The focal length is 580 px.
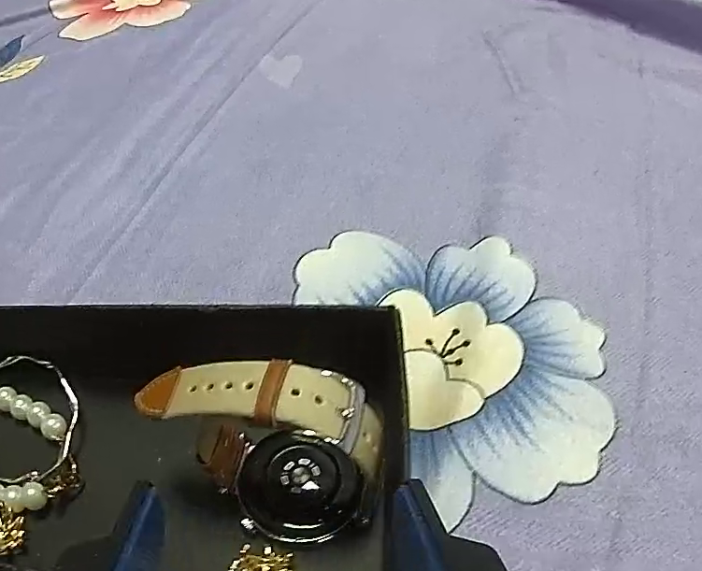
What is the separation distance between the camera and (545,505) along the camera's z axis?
169 millimetres

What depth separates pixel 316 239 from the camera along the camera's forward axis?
259 millimetres

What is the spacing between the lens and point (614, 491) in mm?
171

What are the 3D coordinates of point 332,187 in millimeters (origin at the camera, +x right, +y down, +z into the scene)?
(-9, -48, 281)

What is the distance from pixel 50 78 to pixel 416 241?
31.6 centimetres

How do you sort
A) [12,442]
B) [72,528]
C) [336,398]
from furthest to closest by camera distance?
[12,442] → [72,528] → [336,398]

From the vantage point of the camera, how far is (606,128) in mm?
300

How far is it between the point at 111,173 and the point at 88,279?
3.07 inches

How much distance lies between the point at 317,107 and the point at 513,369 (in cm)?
19.9

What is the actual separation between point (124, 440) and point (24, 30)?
17.84 inches

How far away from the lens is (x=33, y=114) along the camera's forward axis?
0.34 m

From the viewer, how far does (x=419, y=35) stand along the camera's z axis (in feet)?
1.25

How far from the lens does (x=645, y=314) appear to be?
21.7 centimetres

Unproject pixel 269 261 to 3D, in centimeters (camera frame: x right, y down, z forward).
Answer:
(-3.6, -1.1, 25.2)

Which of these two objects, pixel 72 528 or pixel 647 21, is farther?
pixel 647 21

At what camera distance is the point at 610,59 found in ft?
1.15

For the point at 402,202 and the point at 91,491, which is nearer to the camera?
the point at 91,491

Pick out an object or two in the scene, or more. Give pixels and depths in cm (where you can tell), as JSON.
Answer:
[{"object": "watch", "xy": [300, 490], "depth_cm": 17.1}, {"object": "beige strap", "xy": [230, 392], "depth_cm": 14.1}, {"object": "thin bangle", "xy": [20, 419]}, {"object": "black tray", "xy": [127, 339], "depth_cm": 18.8}]
